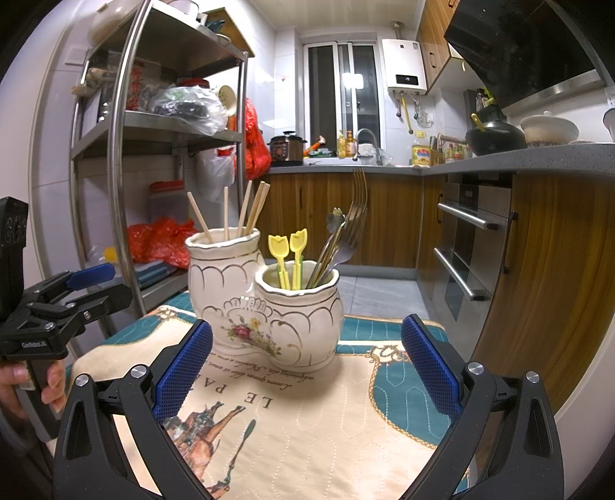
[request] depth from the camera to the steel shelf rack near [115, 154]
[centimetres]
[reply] 33.6
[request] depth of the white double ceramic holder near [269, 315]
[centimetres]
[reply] 20.4
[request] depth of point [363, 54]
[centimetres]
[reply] 169.4
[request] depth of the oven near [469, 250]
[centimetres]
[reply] 66.8
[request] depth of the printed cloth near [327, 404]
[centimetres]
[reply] 18.3
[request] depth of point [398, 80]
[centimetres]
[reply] 147.7
